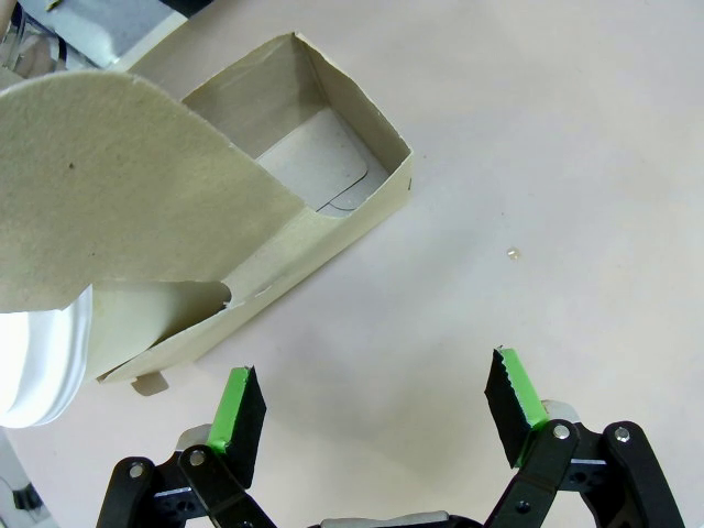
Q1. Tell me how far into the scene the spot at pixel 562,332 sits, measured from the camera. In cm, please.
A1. 22.2

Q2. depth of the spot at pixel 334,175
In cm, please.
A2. 24.7

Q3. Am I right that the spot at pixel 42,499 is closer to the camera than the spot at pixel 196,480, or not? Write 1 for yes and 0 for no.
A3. 0

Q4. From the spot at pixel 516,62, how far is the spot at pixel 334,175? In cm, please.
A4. 15.1

